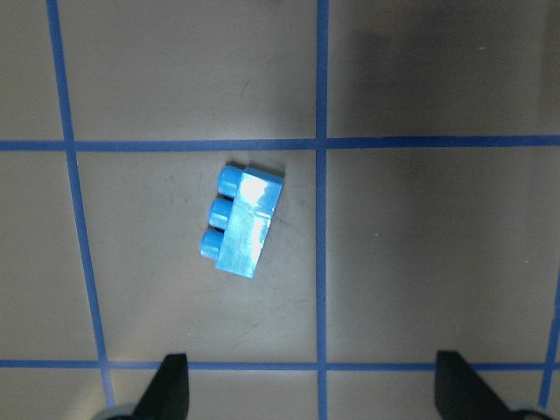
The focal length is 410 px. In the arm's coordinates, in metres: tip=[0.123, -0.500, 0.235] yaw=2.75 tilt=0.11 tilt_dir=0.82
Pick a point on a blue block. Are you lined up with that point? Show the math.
Blue block: at (251, 190)
Going straight down, the gripper lands at: (305, 217)
Error right in the image ≈ -0.049 m
Error up in the image ≈ 0.033 m
Image right, in the arm's axes = (cos(yaw), sin(yaw)) = (cos(2.75), sin(2.75)) = (-0.924, 0.382)
Image up, in the arm's axes = (-sin(yaw), cos(yaw)) = (-0.382, -0.924)
Move = error right × image right + error up × image up = -0.049 × (-0.924, 0.382) + 0.033 × (-0.382, -0.924) = (0.033, -0.049) m
Goal = tip + move = (0.123, -0.500) + (0.033, -0.049) = (0.156, -0.549) m
Distance to move = √(0.033² + (-0.049)²) = 0.059 m
Lined up (within 0.02 m)? 0.059 ≥ 0.02, so no
